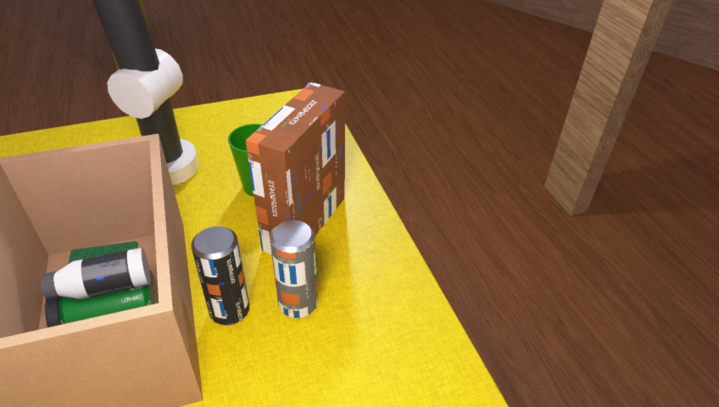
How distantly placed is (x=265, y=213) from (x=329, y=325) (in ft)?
0.566

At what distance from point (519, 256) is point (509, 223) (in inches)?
6.35

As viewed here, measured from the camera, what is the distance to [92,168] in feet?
2.364

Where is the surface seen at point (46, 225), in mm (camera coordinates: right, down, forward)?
(-430, 30, 755)

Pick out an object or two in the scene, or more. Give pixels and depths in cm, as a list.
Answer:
- bottle (97,275): 60.7 cm

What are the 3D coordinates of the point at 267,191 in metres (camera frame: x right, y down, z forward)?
(-0.120, -0.016, 0.717)

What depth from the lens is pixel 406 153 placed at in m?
2.291

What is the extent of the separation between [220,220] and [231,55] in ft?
7.353

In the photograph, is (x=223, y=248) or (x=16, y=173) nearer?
(x=223, y=248)

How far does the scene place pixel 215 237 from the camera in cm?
64.0

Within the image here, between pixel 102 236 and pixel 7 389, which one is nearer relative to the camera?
pixel 7 389

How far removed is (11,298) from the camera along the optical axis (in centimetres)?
63.2

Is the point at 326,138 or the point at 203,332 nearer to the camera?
the point at 203,332

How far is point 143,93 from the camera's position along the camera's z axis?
2.597ft

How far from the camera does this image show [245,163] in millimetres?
841

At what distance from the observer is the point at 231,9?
3327 mm

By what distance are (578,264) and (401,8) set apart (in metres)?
2.151

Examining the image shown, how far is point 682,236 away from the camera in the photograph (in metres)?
1.958
